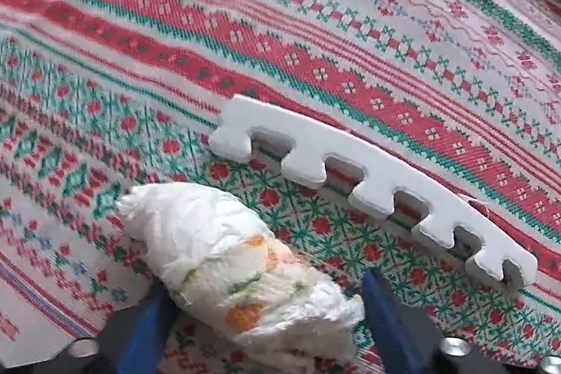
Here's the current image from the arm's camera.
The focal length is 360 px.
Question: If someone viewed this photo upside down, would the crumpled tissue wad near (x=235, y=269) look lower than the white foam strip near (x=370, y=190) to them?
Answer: no

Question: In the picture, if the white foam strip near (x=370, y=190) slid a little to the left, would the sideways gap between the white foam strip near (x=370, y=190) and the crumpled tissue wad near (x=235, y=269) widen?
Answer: no

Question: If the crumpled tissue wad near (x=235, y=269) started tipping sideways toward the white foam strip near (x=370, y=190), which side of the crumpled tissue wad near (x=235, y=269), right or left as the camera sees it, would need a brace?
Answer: right

